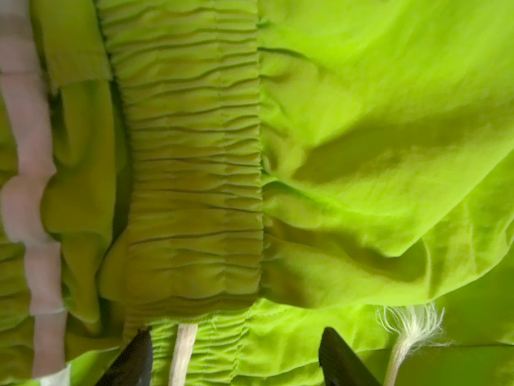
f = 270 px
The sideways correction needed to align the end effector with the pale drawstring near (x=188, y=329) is 0.016 m to the left.
